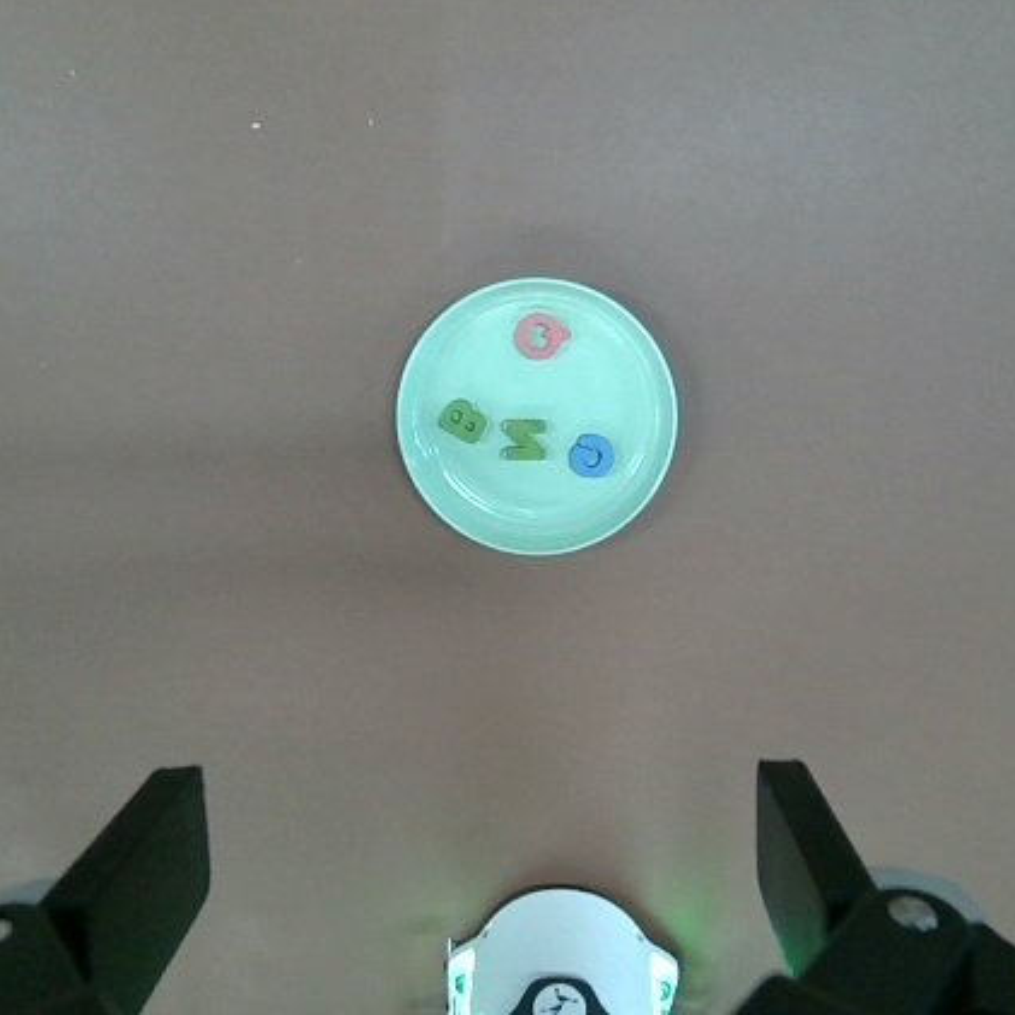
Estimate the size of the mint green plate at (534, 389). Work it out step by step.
Physical size ≈ 19.8 cm
Opposite edges: (396, 415), (676, 415)
Apparent size = 676 - 396 = 280 px
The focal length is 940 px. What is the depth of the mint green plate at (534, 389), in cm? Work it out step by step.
Distance from the camera = focal length · physical size / apparent size = 940 · 19.8 / 280 = 66.5 cm
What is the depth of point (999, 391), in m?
0.667
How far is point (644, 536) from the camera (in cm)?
69.7
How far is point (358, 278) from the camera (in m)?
0.670
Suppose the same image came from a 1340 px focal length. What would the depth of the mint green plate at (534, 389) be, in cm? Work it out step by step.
Distance from the camera = focal length · physical size / apparent size = 1340 · 19.8 / 280 = 94.8 cm
